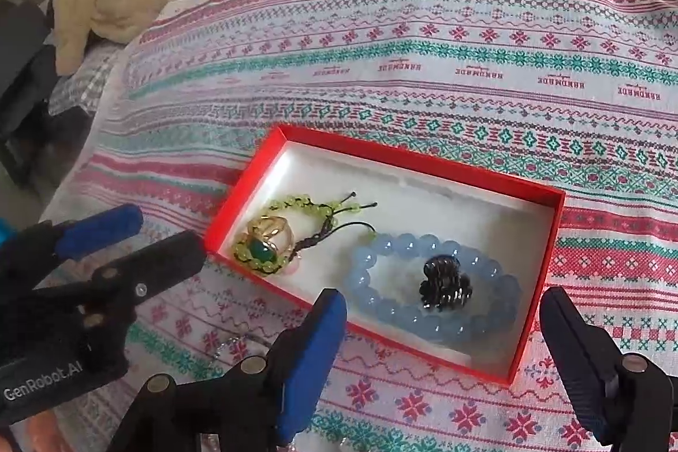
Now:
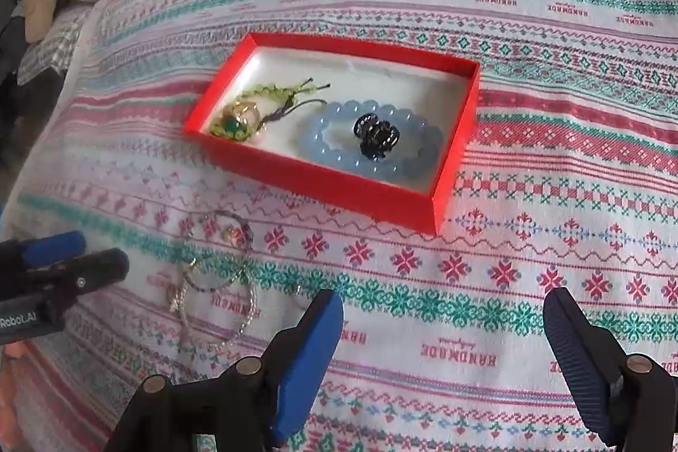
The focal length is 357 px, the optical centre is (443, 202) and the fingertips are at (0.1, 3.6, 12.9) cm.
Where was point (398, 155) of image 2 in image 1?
[467, 312]
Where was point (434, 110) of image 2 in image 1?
[506, 247]
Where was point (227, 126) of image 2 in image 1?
[253, 249]
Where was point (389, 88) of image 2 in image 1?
[450, 214]
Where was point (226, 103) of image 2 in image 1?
[253, 213]
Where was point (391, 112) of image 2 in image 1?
[454, 252]
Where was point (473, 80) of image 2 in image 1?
[556, 214]
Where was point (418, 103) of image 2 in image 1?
[487, 238]
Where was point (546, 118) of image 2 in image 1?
[627, 243]
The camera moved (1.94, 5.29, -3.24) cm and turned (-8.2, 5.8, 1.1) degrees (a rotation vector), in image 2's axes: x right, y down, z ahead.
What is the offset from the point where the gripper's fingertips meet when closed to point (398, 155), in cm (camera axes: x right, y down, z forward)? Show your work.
Same point in image 1: (467, 312)
Lens distortion: small
Without the rotation = (467, 312) rotated by (8.2, -5.8, -1.1) degrees = (432, 258)
Parallax in y = 258 − 155 = 103 px
Pixels from centre = 258 − 202 = 56 px
Depth = (focal length × move down − pixels from centre × move ahead) ÷ parallax = (357 × 5.29 − 56 × (-3.24)) ÷ 103 = (1888.53 − (-181.44)) ÷ 103 = 2069.97 ÷ 103 = 20.1 cm
Right of the camera = (x − centre x) × depth ÷ focal length = (398 − 443) × 20.1 ÷ 357 = -2.5 cm
Down from the camera = (y − centre y) × depth ÷ focal length = (155 − 202) × 20.1 ÷ 357 = -2.6 cm
From the fingertips = (right, down, depth) − fingertips = (-2.5, -2.6, 20.1) − (0.1, 3.6, 12.9) = (-2.6, -6.2, 7.2) cm
If I closed now, would that point be between the fingertips? no
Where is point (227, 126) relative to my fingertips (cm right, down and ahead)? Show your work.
Same point in image 1: (253, 249)
Lens distortion: too large to triangulate
Estimated depth ≈ 19.5 cm
Right of the camera ≈ -13.9 cm
Down from the camera ≈ -4.9 cm
From the fingertips = (right, down, depth) − fingertips = (-13.9, -4.9, 19.5) − (0.1, 3.6, 12.9) = (-14.0, -8.5, 6.6) cm
If I closed now, would that point be between the fingertips? no
